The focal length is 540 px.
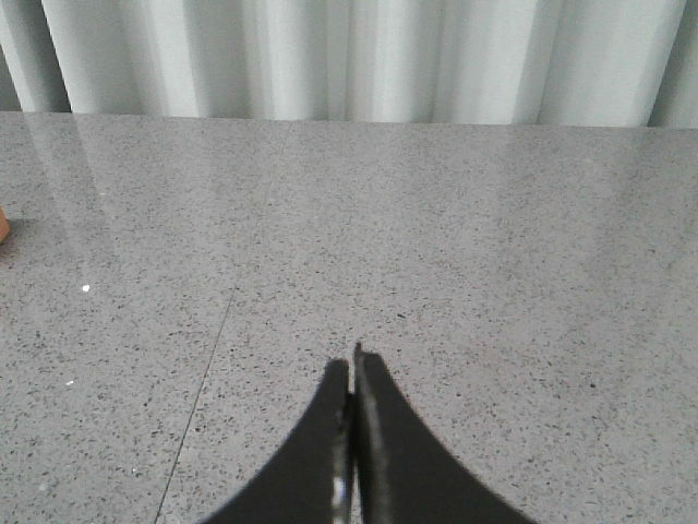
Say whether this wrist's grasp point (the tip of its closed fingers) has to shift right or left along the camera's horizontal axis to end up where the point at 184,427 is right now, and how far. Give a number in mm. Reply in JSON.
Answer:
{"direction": "left", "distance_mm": 92}

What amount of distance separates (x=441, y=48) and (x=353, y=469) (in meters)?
0.625

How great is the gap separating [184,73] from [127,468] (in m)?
0.493

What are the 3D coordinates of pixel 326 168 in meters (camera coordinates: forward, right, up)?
(0.562, -0.020, 0.084)

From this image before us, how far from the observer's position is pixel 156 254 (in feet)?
1.419

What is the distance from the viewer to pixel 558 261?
43.3cm

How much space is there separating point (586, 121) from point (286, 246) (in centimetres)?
45.4

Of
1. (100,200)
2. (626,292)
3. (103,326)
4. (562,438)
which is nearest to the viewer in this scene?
(562,438)

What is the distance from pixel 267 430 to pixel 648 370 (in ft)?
0.778

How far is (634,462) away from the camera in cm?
28.6

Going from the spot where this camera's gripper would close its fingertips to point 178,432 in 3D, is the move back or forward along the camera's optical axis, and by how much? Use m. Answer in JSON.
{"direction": "forward", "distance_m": 0.181}

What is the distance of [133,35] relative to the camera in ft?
2.137

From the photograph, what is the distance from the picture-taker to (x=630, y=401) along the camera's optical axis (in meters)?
0.320

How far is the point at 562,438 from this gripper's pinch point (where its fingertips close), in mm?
227

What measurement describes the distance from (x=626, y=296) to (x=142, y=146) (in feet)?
1.639

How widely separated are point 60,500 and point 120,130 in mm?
471

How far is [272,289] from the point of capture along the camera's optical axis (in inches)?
15.67

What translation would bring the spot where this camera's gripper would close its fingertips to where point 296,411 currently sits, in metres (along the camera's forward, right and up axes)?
(0.193, -0.031, -0.061)

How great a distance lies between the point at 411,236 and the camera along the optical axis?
46.0cm

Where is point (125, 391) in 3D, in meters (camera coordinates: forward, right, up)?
(0.320, -0.130, -0.084)

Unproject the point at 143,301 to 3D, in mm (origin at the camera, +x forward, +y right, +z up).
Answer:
(386, -145, -38)

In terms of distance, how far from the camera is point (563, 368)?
34.0cm

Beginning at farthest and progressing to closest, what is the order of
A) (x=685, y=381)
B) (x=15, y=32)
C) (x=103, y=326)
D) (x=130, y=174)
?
(x=15, y=32) > (x=130, y=174) > (x=103, y=326) > (x=685, y=381)

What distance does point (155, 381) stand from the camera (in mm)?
326

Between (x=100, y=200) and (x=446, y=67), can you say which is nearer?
(x=100, y=200)

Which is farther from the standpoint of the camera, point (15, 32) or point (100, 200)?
point (15, 32)
